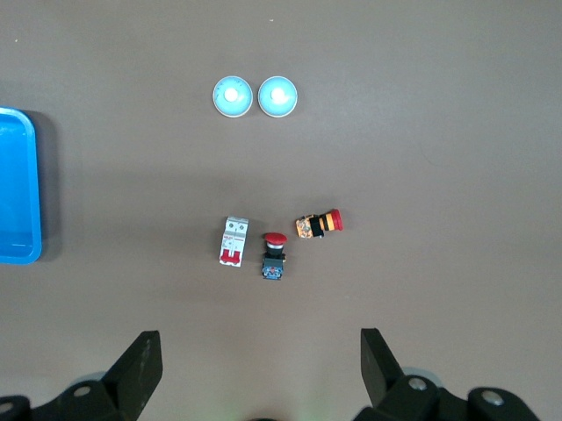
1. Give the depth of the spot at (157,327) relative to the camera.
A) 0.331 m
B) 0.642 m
B
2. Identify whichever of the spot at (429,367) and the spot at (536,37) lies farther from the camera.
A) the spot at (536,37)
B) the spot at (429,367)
B
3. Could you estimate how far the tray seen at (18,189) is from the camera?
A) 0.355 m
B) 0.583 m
B
